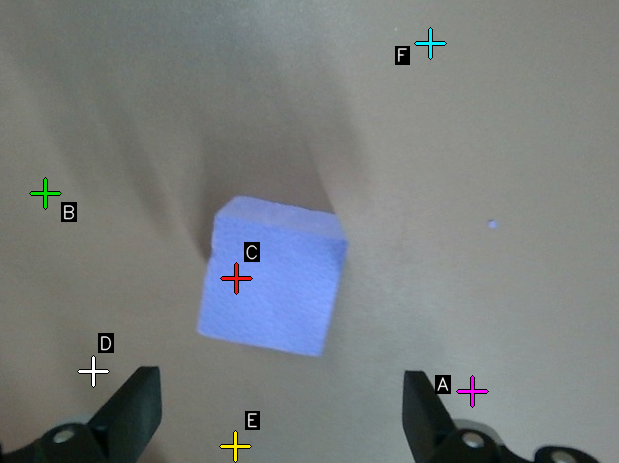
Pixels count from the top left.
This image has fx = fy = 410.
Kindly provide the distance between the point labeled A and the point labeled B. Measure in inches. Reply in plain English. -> In the real scene, the point labeled A and the point labeled B are separated by 11.4 inches, point to point.
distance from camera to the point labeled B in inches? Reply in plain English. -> The depth of the point labeled B is 9.2 inches.
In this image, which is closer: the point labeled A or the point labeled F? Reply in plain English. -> Looking at the point labeled A and the point labeled F, the camera sits closer to the point labeled F.
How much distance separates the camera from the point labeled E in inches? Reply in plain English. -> The distance between the lens and the point labeled E is 10.9 inches.
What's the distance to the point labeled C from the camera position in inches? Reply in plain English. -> From where the picture was taken, the point labeled C is about 7.3 inches away.
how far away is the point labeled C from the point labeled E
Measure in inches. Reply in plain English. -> distance from the point labeled E to the point labeled C is roughly 6.2 inches
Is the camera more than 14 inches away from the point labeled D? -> no
